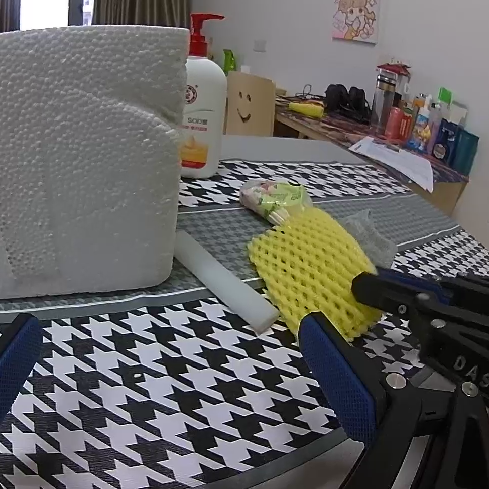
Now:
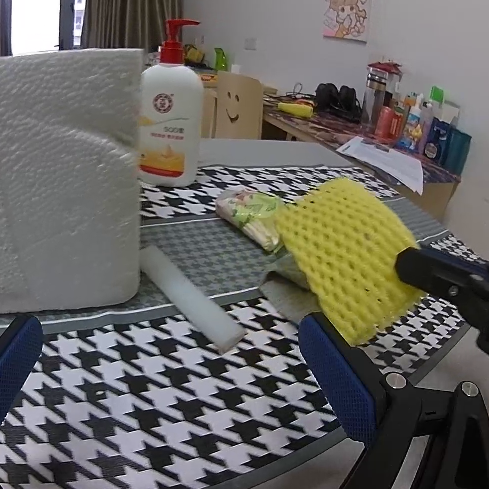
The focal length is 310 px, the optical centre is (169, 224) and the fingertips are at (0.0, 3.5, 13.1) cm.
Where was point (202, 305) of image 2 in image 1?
[236, 288]
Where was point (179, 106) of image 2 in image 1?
[204, 98]
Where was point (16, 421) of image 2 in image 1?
[47, 407]
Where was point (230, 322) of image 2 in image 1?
[265, 304]
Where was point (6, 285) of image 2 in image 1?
[36, 265]
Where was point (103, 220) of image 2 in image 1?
[145, 196]
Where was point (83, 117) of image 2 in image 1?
[132, 91]
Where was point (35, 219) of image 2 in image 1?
[75, 193]
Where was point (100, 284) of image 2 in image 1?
[134, 265]
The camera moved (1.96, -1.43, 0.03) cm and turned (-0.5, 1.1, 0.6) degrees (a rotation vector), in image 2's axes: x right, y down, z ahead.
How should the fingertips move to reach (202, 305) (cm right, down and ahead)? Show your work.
Match in image 1: (236, 288)
Lens distortion: small
Corrected for the turn = (236, 288) rotated by (0.5, -1.1, -0.6) degrees = (230, 284)
Shift in x = 230 - 202 = 28 px
Pixels from centre = 230 - 169 = 61 px
Depth = (focal length · move right - pixels from centre · move ahead) / shift = (310 · 1.96 - 61 · 0.03) / 28 = (607.6 - 1.83) / 28 = 605.77 / 28 = 21.6 cm
Right of the camera ≈ 2.4 cm
Down from the camera ≈ 5.8 cm
Offset = (right, down, depth) - fingertips = (2.4, 5.8, 21.6) - (0.0, 3.5, 13.1) = (2.4, 2.3, 8.5) cm
Would the fingertips close on that exact spot? no
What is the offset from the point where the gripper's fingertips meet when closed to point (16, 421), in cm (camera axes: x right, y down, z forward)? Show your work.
Match in image 1: (47, 407)
Lens distortion: too large to triangulate
Estimated depth ≈ 12.9 cm
Right of the camera ≈ -8.4 cm
Down from the camera ≈ 10.8 cm
Offset = (right, down, depth) - fingertips = (-8.4, 10.8, 12.9) - (0.0, 3.5, 13.1) = (-8.4, 7.3, -0.2) cm
Would the fingertips close on that exact spot? no
